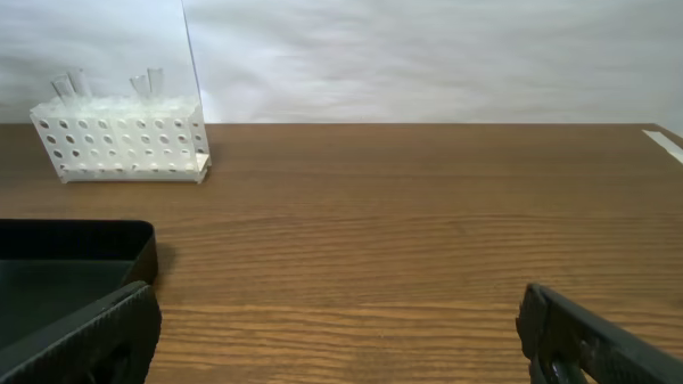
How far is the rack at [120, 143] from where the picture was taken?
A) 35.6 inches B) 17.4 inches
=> B
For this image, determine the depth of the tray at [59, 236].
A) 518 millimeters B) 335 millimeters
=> B
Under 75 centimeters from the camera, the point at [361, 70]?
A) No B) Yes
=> B
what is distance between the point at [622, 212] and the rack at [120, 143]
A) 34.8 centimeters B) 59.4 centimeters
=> B
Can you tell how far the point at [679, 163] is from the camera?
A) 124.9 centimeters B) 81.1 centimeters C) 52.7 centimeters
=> C
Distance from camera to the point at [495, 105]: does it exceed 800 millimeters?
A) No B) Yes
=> A
